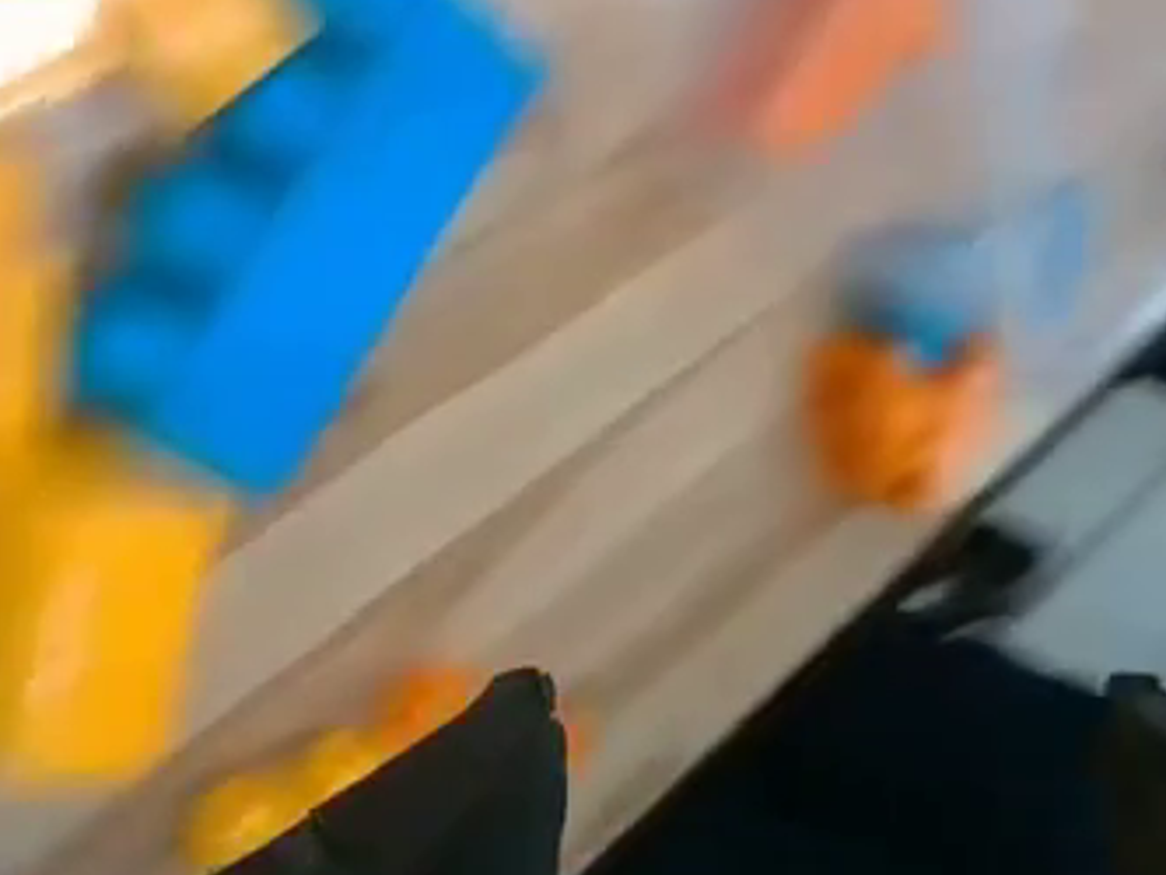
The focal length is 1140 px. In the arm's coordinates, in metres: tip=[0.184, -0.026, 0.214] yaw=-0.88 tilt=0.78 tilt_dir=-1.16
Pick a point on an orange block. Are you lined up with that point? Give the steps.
Orange block: pixel (852, 12)
Spot straight below the gripper: (75, 231)
Error right in the picture ≈ 0.226 m
Error up in the picture ≈ 0.027 m
Picture right, in the arm's axes = (cos(yaw), sin(yaw)) = (cos(-0.88), sin(-0.88)) = (0.637, -0.771)
Picture up, in the arm's axes = (-sin(yaw), cos(yaw)) = (0.771, 0.637)
Move = error right × picture right + error up × picture up = 0.226 × (0.637, -0.771) + 0.027 × (0.771, 0.637) = (0.165, -0.157) m
Target = tip + move = (0.184, -0.026) + (0.165, -0.157) = (0.349, -0.183) m
Length of the move = √(0.165² + (-0.157)²) = 0.228 m
Lined up (within 0.02 m)? 0.228 ≥ 0.02, so no
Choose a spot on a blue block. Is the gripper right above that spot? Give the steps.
Blue block: pixel (285, 229)
Spot straight below the gripper: (75, 231)
Error right in the picture ≈ 0.036 m
Error up in the picture ≈ -0.002 m
Picture right, in the arm's axes = (cos(yaw), sin(yaw)) = (cos(-0.88), sin(-0.88)) = (0.637, -0.771)
Picture up, in the arm's axes = (-sin(yaw), cos(yaw)) = (0.771, 0.637)
Move = error right × picture right + error up × picture up = 0.036 × (0.637, -0.771) + (-0.002) × (0.771, 0.637) = (0.021, -0.029) m
Target = tip + move = (0.184, -0.026) + (0.021, -0.029) = (0.205, -0.055) m
Length of the move = √(0.021² + (-0.029)²) = 0.036 m
Lined up (within 0.02 m)? 0.036 ≥ 0.02, so no
